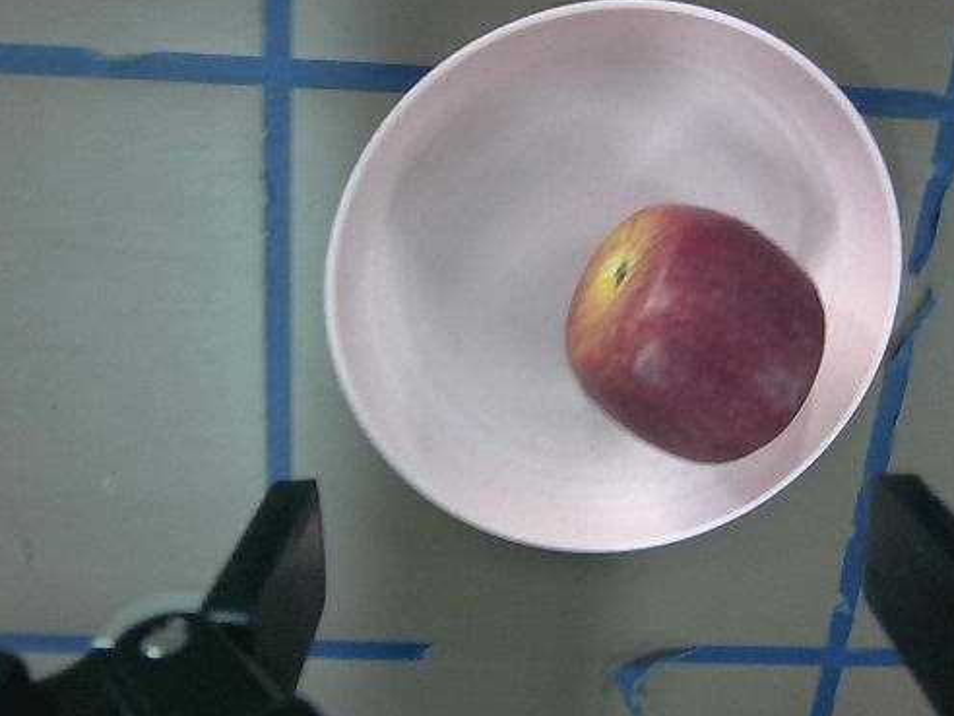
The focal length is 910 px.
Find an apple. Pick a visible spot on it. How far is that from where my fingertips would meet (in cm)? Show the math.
Where the fingertips would meet: pixel (591, 502), depth ≈ 15.9 cm
Apple: pixel (693, 319), depth ≈ 26.1 cm
Forward = object depth - fingertip depth = 26.1 - 15.9 = 10.2 cm
Right of the fingertips ≈ 3.7 cm
Down from the fingertips ≈ -2.8 cm
Total distance = √(forward² + right² + down²) = √(10.2² + 3.7² + (-2.8)²) = 11.2 cm
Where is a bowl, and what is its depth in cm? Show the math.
Position in the image: (590, 111)
Opposite edges: (326, 275), (898, 275)
Apparent span = 898 - 326 = 572 px
Real span ≈ 19.6 cm
Depth = focal length × real span / apparent span = 910 × 19.6 / 572 = 31.2 cm
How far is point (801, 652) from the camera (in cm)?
39.9
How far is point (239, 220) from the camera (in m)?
0.327
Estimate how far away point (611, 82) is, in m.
0.309
